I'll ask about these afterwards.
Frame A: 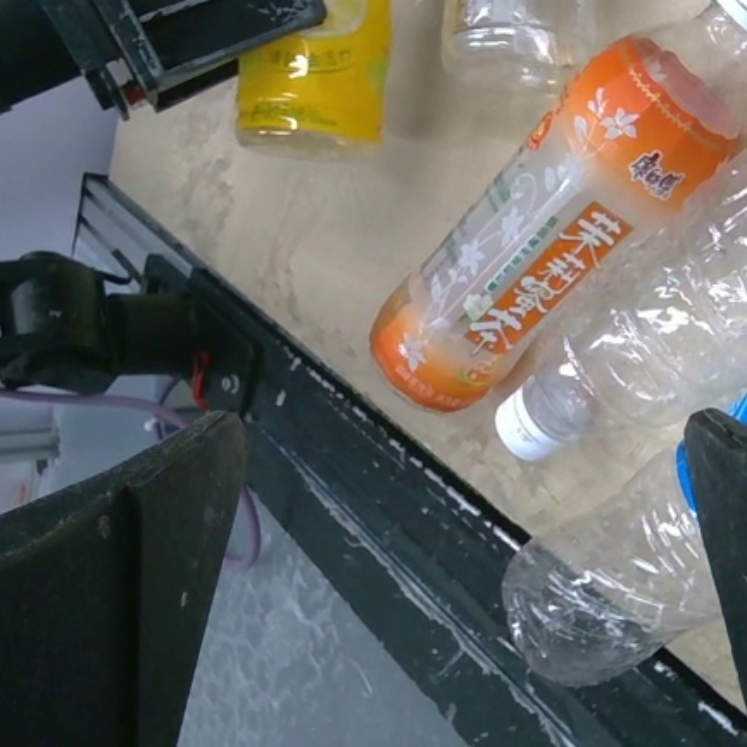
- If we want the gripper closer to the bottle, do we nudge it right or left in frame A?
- Right.
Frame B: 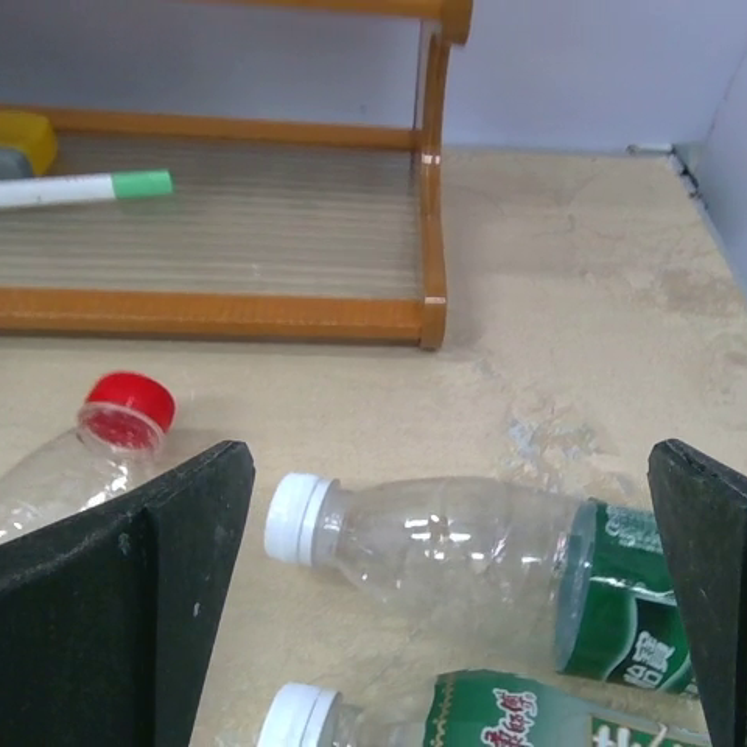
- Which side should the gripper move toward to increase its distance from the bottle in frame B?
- Left.
